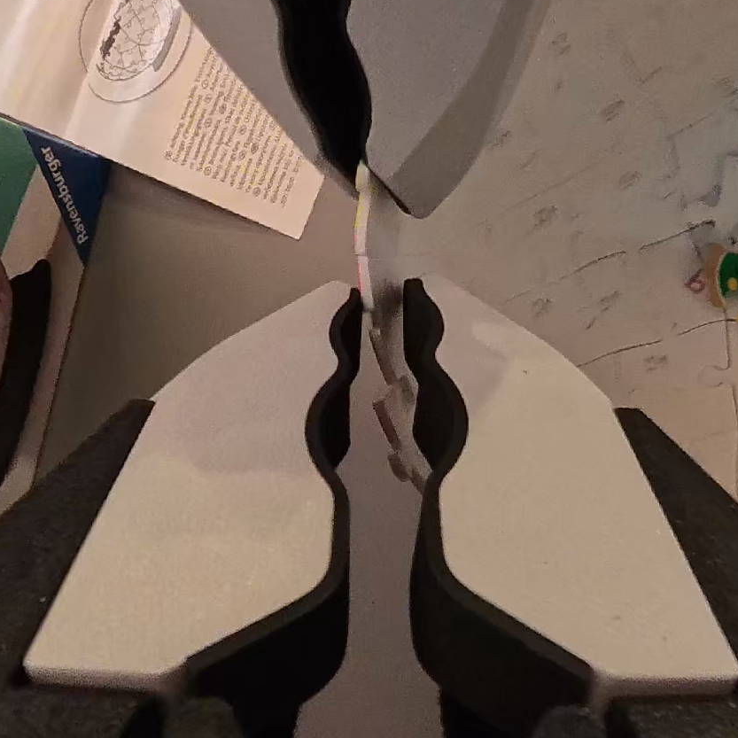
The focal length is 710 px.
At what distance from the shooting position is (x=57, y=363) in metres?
0.256

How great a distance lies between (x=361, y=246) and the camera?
0.395ft

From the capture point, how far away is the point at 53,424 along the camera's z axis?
261mm

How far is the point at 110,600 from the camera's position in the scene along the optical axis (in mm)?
71

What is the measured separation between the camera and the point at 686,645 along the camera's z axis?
6.7 centimetres

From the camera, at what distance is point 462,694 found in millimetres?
76

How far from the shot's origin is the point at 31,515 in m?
0.080

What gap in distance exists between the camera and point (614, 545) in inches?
3.00
